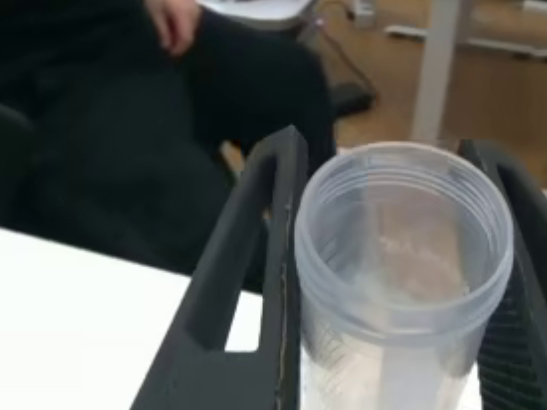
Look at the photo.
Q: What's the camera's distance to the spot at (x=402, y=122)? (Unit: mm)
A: Approx. 1980 mm
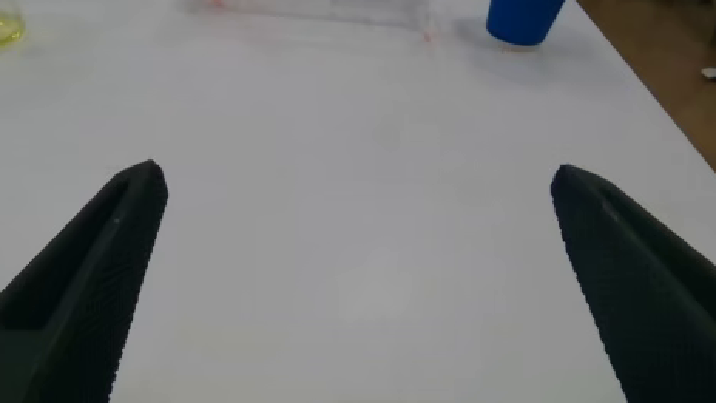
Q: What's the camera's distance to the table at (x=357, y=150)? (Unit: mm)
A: Approx. 359 mm
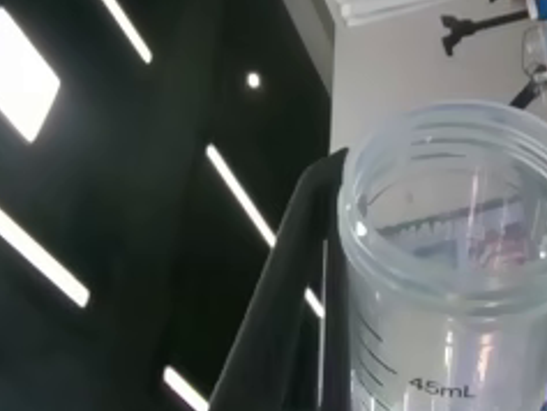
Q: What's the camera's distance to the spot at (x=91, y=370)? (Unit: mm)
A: Approx. 4373 mm
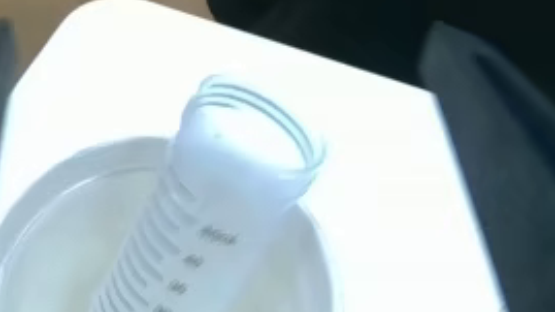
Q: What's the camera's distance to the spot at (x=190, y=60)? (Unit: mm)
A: Approx. 290 mm
